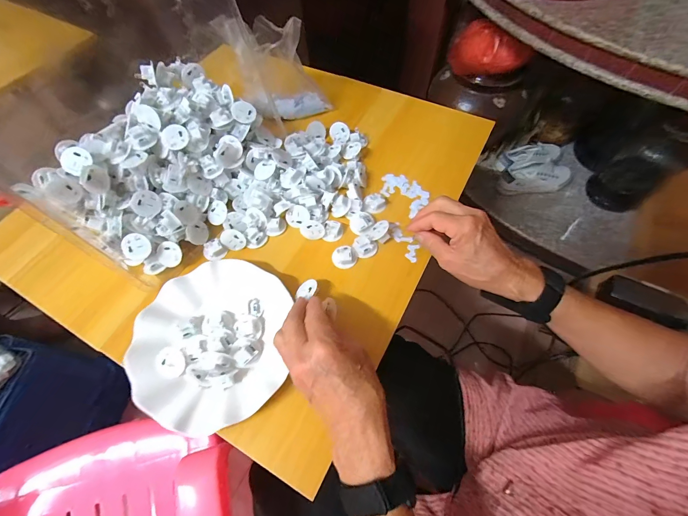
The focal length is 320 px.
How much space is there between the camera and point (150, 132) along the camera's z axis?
1.314ft

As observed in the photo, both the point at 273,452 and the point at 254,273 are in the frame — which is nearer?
the point at 273,452

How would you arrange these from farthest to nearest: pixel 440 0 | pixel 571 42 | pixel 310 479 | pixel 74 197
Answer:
pixel 440 0, pixel 571 42, pixel 74 197, pixel 310 479

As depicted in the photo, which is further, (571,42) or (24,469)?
(571,42)

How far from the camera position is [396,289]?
424 mm

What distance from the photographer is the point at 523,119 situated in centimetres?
111.0

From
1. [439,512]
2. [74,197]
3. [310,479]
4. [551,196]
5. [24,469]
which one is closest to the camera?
[310,479]

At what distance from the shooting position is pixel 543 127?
112.5 centimetres

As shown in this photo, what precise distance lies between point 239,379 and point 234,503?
60.2 cm

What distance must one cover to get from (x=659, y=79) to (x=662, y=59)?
0.101 ft

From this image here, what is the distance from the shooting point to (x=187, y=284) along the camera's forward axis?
393 millimetres

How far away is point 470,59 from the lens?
857 mm

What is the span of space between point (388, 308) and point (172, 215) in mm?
297

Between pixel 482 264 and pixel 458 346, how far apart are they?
24.71 inches

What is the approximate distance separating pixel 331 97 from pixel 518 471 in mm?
596

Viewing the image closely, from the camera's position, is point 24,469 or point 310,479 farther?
point 24,469

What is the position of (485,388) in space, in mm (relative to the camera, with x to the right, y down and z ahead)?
(193, 178, 436)

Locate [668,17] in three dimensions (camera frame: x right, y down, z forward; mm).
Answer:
(599, -445, 591)

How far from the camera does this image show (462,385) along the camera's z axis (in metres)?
0.437

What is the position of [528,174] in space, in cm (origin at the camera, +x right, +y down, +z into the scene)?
(59.5, -26.9, 103.3)

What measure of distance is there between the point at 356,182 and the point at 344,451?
33.6 cm

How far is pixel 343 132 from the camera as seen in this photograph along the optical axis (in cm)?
51.6

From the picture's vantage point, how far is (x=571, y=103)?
1033mm
